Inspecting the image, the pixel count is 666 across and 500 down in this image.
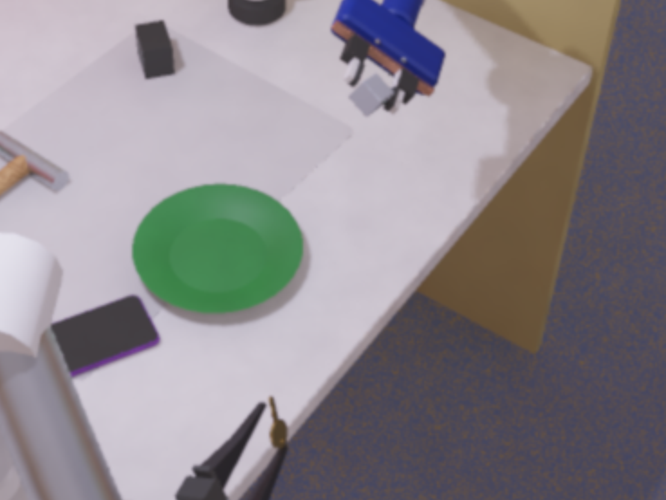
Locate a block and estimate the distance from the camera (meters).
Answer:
(154, 49), 1.725 meters

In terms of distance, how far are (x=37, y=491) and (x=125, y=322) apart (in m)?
0.402

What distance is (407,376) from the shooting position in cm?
223.4

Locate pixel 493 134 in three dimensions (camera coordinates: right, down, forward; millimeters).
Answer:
(201, -145, 1710)

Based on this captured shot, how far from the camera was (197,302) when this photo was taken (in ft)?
4.936

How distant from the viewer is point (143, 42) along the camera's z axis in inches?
68.19

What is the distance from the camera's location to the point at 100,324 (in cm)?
148.9

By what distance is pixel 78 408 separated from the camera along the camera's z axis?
1136 millimetres

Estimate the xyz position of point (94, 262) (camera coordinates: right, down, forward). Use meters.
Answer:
(-0.272, 0.014, 1.556)

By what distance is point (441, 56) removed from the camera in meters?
1.432

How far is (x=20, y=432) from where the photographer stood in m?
1.113

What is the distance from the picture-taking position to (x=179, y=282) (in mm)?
1533

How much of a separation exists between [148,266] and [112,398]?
0.171 metres
